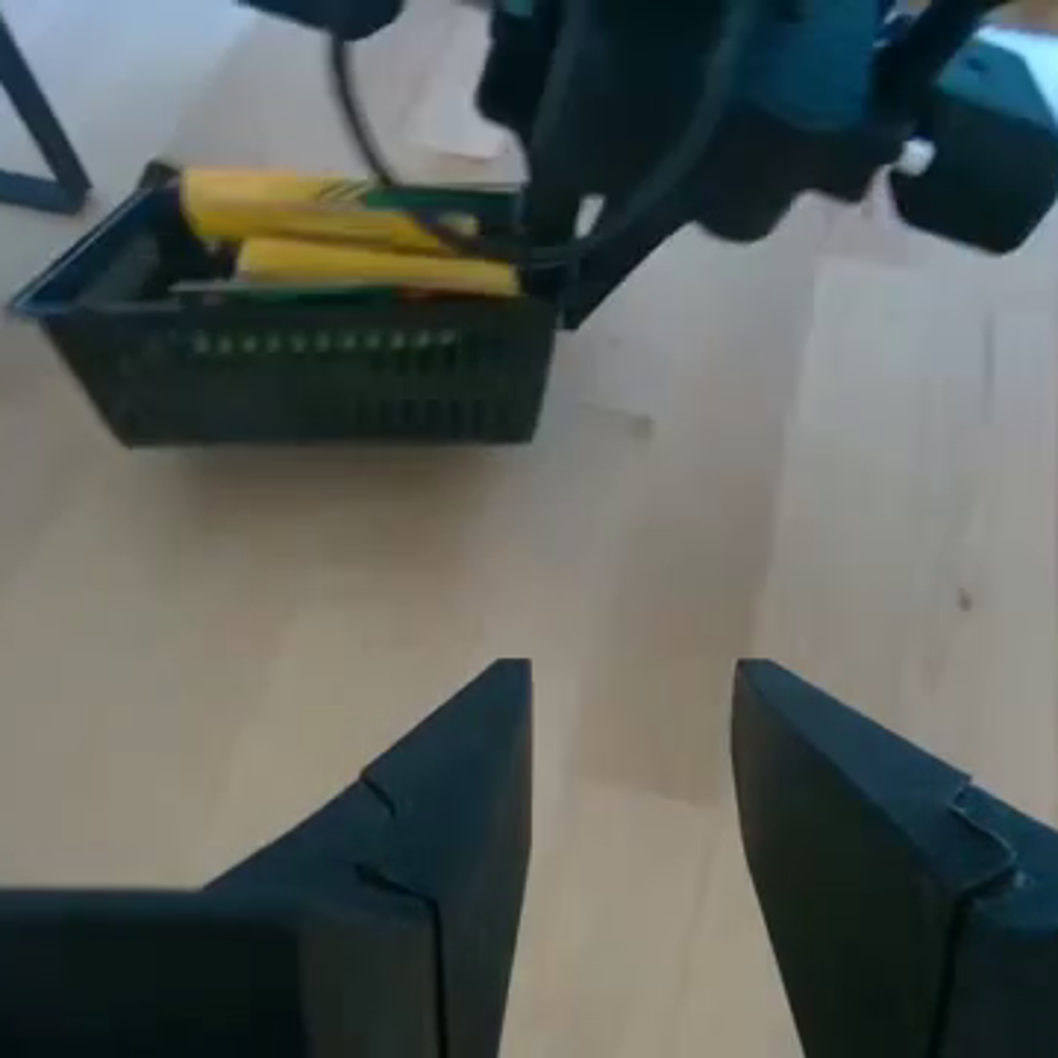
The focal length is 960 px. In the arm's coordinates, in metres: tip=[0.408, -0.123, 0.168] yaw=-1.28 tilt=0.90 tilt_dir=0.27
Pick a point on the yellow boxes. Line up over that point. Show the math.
Yellow boxes: pixel (339, 227)
Going straight down, the gripper lands at: (562, 943)
Gap right in the picture ≈ -0.064 m
Gap up in the picture ≈ 0.173 m
Picture right, in the arm's axes = (cos(yaw), sin(yaw)) = (cos(-1.28), sin(-1.28)) = (0.287, -0.958)
Picture up, in the arm's axes = (-sin(yaw), cos(yaw)) = (0.958, 0.287)
Move = gap right * picture right + gap up * picture up = -0.064 * (0.287, -0.958) + 0.173 * (0.958, 0.287) = (0.147, 0.111) m
New position = tip + move = (0.408, -0.123) + (0.147, 0.111) = (0.555, -0.012) m
Distance to move = sqrt(0.147^2 + 0.111^2) = 0.184 m
Lined up already (within 0.02 m)? 0.184 >= 0.02, so no
